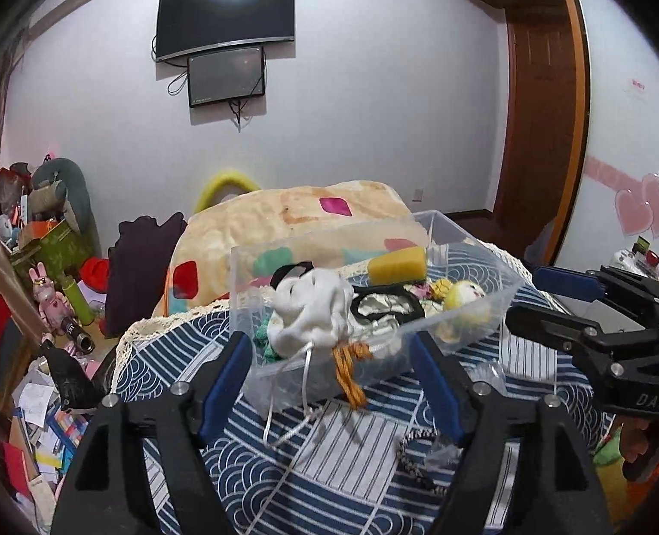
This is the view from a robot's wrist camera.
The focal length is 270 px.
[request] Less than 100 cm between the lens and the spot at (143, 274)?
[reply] Yes.
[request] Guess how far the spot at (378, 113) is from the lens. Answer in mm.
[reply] Approx. 1395 mm.
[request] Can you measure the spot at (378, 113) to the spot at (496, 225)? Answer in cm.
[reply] Approx. 147.8 cm.
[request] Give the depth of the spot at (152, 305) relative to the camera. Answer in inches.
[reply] Approx. 20.8 in.
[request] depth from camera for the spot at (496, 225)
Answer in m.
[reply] Approx. 2.028 m.
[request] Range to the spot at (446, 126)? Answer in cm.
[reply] Approx. 156.4 cm.
